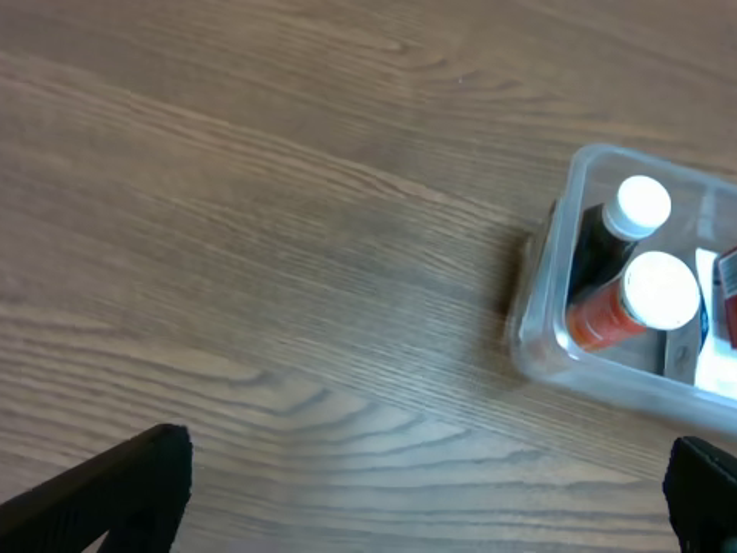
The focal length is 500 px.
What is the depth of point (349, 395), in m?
0.311
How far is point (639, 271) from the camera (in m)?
0.215
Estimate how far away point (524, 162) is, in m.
0.392
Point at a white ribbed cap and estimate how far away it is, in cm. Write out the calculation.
Pixel: (637, 208)
Edge pixels: (612, 233), (661, 184)
Size in the image = √((661 - 612)² + (233 - 184)²) = 69 px
Physical size ≈ 3.5 cm
Distance from the camera = focal length · physical size / size in the image = 500 · 3.5 / 69 = 25.4 cm
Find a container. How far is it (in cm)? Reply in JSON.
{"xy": [723, 214], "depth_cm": 30.8}
